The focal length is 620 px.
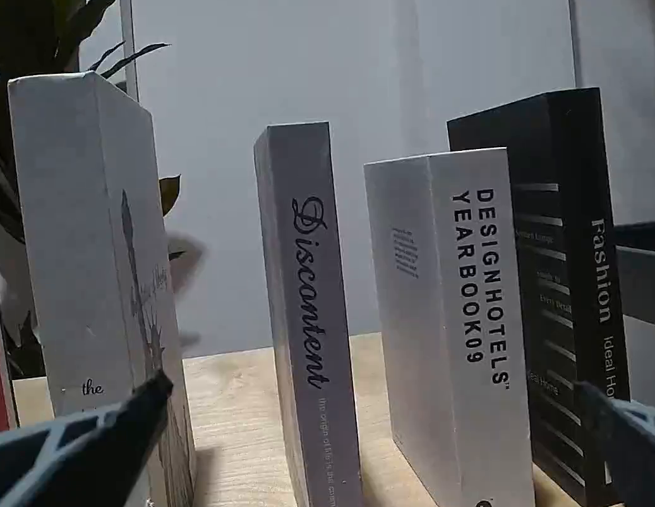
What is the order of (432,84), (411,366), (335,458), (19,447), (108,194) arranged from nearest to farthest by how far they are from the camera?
(19,447) → (108,194) → (335,458) → (411,366) → (432,84)

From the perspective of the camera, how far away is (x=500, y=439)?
340 millimetres

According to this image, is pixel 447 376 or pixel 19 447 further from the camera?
pixel 447 376

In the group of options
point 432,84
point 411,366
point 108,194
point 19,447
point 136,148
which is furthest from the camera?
point 432,84

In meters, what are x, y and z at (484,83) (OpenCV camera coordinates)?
(0.451, -0.497, 1.733)

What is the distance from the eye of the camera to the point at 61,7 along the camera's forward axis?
50.74 inches

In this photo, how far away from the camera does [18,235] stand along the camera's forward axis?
1.422m

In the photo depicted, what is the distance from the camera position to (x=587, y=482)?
351mm

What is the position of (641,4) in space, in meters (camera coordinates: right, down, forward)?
(1.108, -0.889, 2.008)

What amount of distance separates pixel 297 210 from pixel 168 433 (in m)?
0.170

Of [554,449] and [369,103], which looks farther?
[369,103]

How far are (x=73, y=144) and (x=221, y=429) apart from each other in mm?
336

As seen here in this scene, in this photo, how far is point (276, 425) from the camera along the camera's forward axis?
0.549 meters

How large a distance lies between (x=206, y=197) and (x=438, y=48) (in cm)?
79.8

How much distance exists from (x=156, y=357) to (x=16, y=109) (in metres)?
0.164

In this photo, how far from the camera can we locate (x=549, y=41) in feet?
5.754

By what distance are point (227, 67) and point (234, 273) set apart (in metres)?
0.605

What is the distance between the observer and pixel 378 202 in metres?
0.405

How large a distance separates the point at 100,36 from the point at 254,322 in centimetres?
90.0

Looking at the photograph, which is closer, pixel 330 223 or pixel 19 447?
pixel 19 447

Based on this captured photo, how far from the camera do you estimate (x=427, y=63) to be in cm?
170.1

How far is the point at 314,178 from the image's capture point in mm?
300

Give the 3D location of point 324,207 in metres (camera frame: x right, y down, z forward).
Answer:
(-0.002, -0.023, 0.302)
